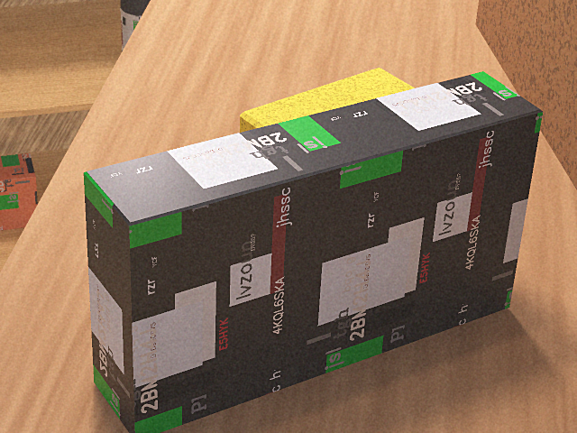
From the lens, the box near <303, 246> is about 0.458 m away.
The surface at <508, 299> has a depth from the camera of 0.536 m.
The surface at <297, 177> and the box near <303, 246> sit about 0.030 m from each other.
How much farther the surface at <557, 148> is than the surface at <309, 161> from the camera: 0.195 m.
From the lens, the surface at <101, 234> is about 0.439 m away.
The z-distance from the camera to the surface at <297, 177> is 0.441 m.
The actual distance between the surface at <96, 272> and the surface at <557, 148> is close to 0.281 m.
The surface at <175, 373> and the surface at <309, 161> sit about 0.088 m from each other.
